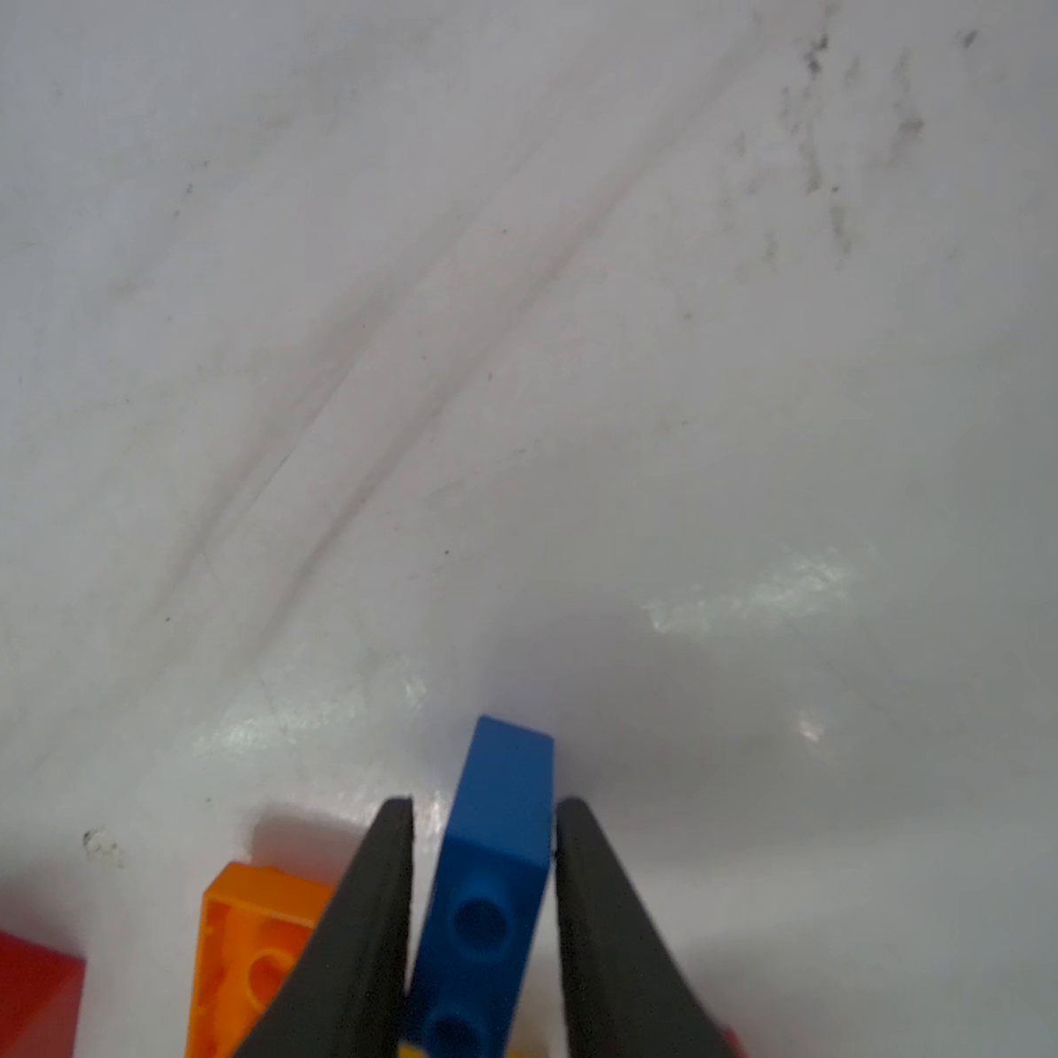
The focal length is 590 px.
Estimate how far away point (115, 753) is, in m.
0.130
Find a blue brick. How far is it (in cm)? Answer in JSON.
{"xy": [494, 857], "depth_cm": 7.8}
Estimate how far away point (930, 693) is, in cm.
11.0
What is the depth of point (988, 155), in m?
0.103
